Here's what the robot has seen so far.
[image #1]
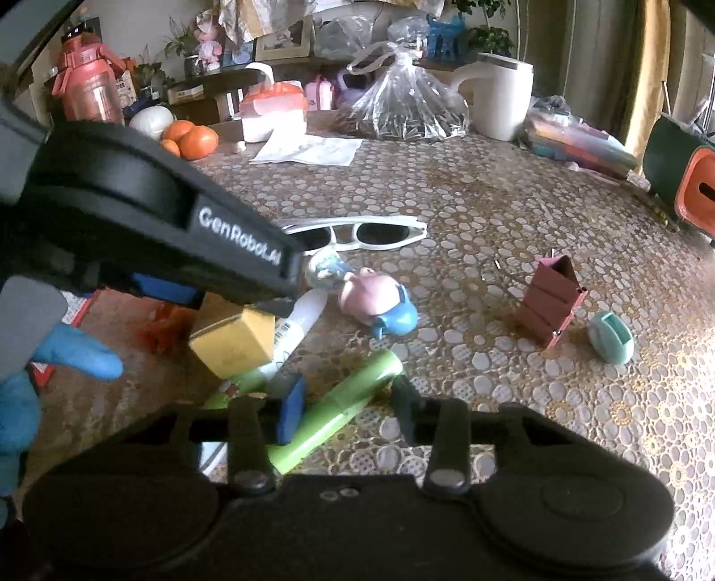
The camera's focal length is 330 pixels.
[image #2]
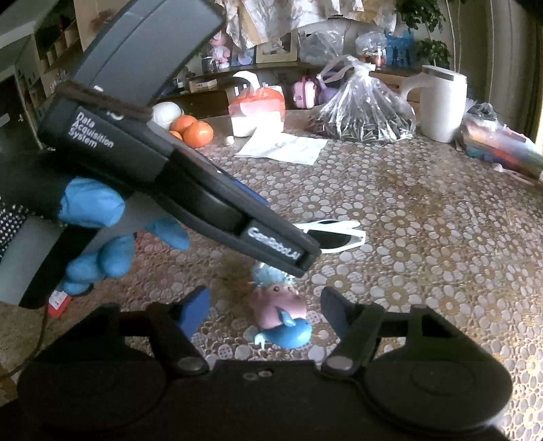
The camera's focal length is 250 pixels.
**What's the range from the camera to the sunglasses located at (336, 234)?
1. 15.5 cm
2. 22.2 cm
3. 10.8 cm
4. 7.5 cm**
2

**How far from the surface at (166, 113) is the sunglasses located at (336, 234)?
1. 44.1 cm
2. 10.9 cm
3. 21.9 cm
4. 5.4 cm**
1

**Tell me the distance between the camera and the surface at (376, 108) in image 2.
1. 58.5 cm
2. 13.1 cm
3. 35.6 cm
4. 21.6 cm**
3

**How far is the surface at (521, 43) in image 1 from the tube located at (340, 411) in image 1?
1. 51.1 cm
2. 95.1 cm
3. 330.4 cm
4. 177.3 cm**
4

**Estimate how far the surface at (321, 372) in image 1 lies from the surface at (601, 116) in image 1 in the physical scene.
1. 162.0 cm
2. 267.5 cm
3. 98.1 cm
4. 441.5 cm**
1

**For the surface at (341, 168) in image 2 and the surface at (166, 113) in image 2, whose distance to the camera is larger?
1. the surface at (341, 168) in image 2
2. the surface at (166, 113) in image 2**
2

